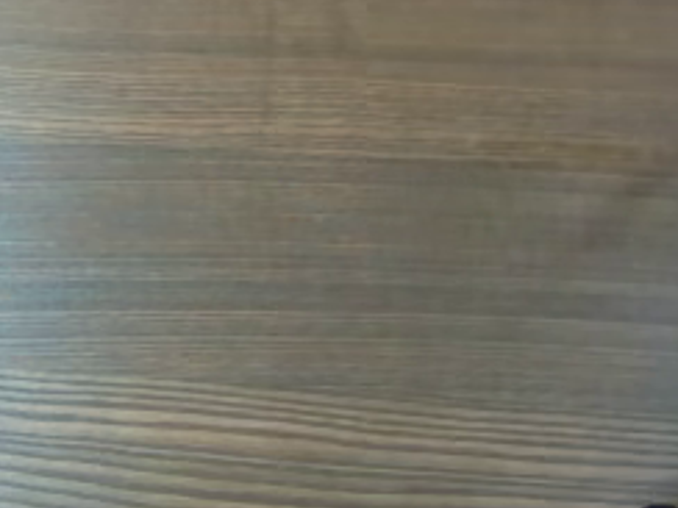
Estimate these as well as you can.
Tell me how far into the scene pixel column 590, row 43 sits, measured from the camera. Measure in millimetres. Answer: 497
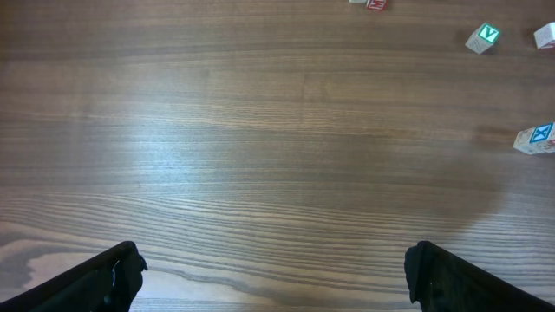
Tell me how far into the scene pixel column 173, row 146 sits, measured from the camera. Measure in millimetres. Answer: 469
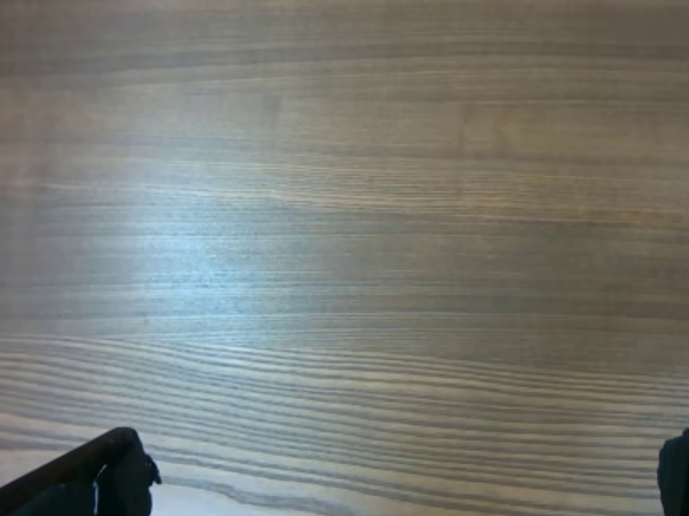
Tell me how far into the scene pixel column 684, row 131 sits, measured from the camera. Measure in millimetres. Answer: 442
